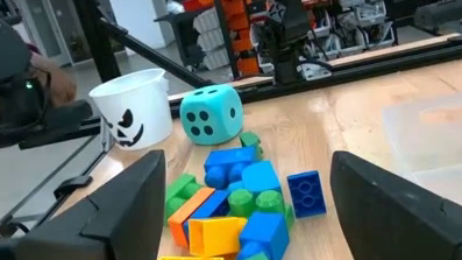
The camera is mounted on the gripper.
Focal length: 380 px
gripper needs to line up with the orange block at pixel 186,210 — move left or right?
left
Would a 20 inches advance of the gripper leave its fingertips short of the spot where they're even with the orange block at pixel 186,210?
No
Considering only down and up in the image, which one backs the gripper off from the orange block at pixel 186,210?
up
